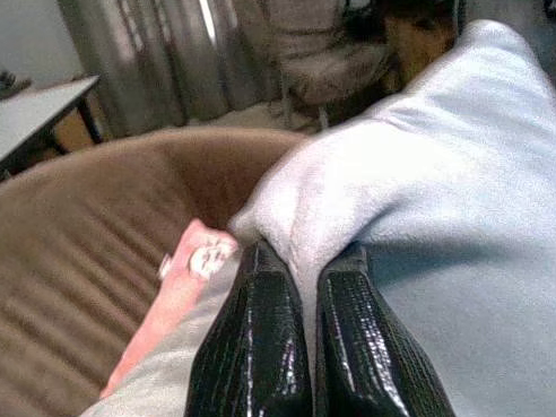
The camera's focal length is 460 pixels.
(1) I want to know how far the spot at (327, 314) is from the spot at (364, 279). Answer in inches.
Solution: 0.4 inches
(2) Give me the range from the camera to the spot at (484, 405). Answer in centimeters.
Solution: 10.0 centimeters
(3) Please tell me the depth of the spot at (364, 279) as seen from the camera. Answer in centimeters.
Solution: 7.7 centimeters
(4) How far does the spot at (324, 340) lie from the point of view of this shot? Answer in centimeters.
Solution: 6.9 centimeters
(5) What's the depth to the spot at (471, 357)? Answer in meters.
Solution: 0.104 meters
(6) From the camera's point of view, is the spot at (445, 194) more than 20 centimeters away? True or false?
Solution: false
